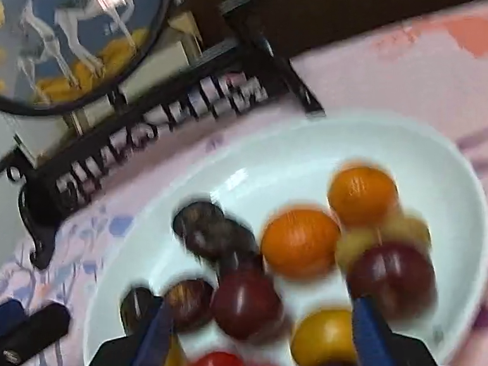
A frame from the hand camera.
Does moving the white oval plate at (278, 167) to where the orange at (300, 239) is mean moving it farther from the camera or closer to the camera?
closer
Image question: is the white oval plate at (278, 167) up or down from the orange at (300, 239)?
up
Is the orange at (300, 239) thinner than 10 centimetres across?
yep
